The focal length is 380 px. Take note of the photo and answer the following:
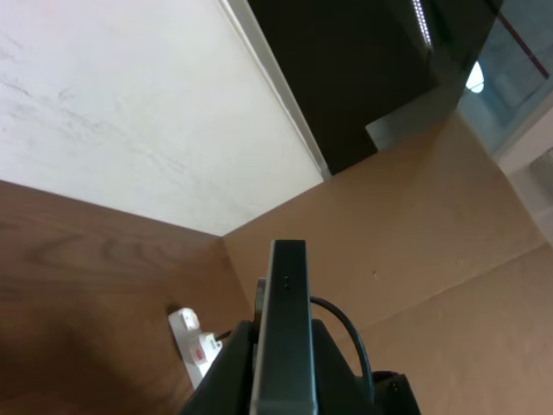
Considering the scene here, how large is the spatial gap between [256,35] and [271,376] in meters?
0.489

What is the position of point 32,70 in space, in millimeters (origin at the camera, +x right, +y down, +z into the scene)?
(-247, -139, 381)

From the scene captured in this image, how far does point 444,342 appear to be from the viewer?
0.883 m

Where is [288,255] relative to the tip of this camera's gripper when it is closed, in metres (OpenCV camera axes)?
(0.003, -0.021, 0.007)

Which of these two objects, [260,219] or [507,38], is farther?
[507,38]

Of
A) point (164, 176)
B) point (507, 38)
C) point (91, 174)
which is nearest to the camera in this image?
point (91, 174)

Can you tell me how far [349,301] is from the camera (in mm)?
981

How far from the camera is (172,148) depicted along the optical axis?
0.609 m

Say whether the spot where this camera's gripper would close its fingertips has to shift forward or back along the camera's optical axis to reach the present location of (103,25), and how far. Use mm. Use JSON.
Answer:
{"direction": "forward", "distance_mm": 276}

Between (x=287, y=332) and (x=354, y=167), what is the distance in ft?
3.360

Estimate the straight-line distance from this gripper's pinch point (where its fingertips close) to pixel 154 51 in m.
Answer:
0.414

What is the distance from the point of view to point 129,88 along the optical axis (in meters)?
0.456

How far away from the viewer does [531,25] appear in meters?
2.720

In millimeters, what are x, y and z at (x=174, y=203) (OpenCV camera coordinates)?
(-215, -9, 796)

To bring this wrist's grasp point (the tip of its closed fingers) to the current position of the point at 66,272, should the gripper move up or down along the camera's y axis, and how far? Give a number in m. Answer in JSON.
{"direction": "down", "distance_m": 0.055}

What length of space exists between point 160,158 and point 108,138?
10.9 cm

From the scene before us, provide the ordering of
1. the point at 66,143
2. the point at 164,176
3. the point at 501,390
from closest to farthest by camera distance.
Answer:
the point at 66,143, the point at 164,176, the point at 501,390

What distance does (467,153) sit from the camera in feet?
3.188

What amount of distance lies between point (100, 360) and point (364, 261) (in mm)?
687

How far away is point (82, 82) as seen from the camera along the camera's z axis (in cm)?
42.0

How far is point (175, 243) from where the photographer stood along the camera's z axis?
0.858 meters

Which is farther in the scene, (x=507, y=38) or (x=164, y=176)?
(x=507, y=38)

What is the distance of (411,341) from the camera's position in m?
0.907

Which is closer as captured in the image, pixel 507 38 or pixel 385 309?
pixel 385 309

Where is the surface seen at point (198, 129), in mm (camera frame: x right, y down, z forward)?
(-123, -123, 597)

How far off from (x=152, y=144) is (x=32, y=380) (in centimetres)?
34.2

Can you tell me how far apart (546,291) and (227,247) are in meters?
0.831
